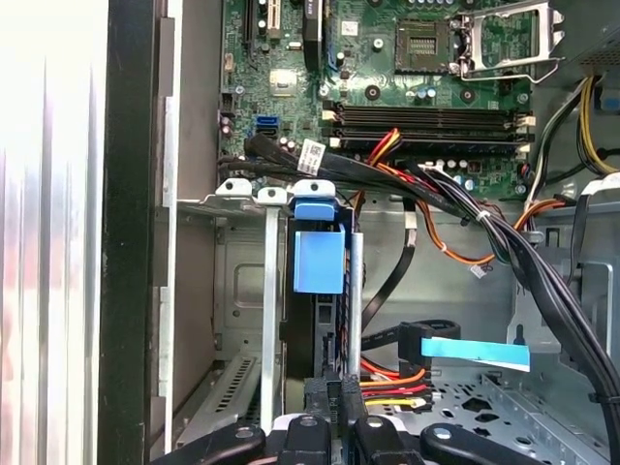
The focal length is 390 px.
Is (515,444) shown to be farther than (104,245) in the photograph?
Yes

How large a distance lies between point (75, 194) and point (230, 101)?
0.511ft

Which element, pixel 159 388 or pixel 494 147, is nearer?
pixel 159 388

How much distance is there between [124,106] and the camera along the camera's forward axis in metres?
0.15

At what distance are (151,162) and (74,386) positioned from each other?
278 mm

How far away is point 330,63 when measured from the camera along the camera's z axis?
29.2 cm

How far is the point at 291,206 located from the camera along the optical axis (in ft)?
0.55

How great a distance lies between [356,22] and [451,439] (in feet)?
0.99

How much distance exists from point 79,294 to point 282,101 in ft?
0.77

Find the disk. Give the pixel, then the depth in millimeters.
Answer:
[318, 261], 163 millimeters

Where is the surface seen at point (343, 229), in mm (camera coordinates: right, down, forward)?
(16, -3, 171)

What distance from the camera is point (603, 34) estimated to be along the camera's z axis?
23.7cm

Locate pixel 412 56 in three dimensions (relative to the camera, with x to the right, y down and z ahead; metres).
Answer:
(0.082, -0.142, 0.301)

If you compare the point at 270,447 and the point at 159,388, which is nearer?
the point at 270,447

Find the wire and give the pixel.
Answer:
(393,383)

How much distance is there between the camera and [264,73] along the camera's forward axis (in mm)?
304

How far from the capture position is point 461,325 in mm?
319

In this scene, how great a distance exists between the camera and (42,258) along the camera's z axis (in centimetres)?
32.6

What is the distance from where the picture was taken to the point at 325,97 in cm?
30.3
